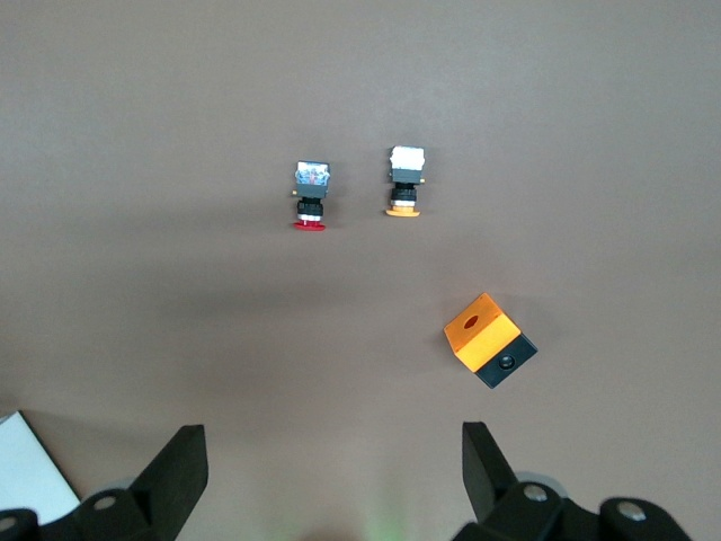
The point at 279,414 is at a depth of 23.6 in.
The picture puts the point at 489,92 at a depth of 19.1 in.
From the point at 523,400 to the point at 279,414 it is 13.2 in.
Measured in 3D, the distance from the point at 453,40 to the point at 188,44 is 11.3 in.
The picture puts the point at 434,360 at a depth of 22.7 in.
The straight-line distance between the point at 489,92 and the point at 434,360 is 13.1 in.
